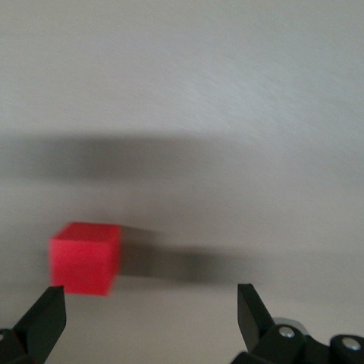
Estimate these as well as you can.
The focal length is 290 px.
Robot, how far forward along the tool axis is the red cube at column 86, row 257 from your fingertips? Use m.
0.013 m

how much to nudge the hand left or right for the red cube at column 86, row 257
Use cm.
left 4.0 cm

